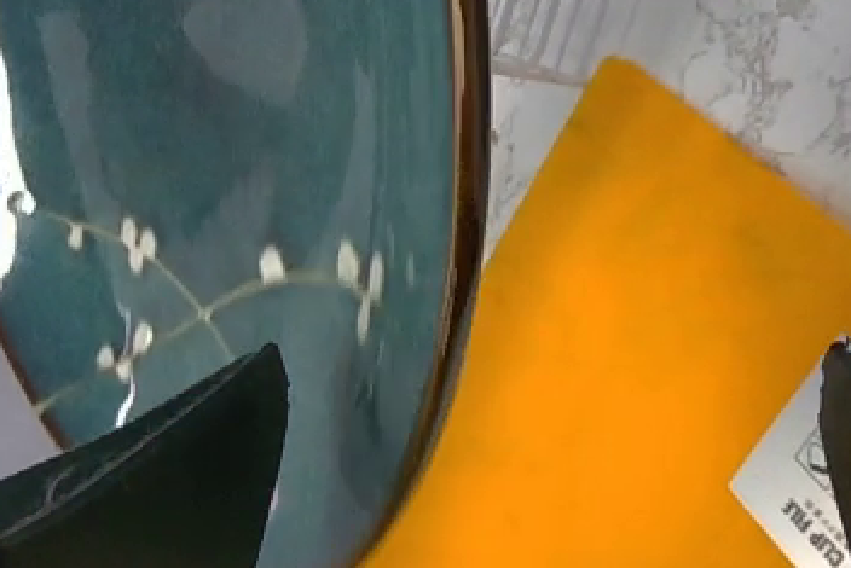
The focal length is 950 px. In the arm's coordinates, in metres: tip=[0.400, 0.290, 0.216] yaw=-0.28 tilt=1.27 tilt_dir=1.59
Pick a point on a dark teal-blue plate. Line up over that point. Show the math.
Dark teal-blue plate: at (281, 189)
Spot straight below the gripper: (551, 373)
Gap right in the picture ≈ -0.013 m
Gap up in the picture ≈ 0.023 m
Picture right, in the arm's axes = (cos(yaw), sin(yaw)) = (cos(-0.28), sin(-0.28)) = (0.961, -0.276)
Picture up, in the arm's axes = (-sin(yaw), cos(yaw)) = (0.276, 0.961)
Move = gap right · picture right + gap up · picture up = -0.013 · (0.961, -0.276) + 0.023 · (0.276, 0.961) = (-0.006, 0.026) m
Goal = tip + move = (0.400, 0.290) + (-0.006, 0.026) = (0.394, 0.316) m
Length of the move = √((-0.006)² + 0.026²) = 0.027 m
Lined up before moving (within 0.02 m)? 0.027 ≥ 0.02, so no
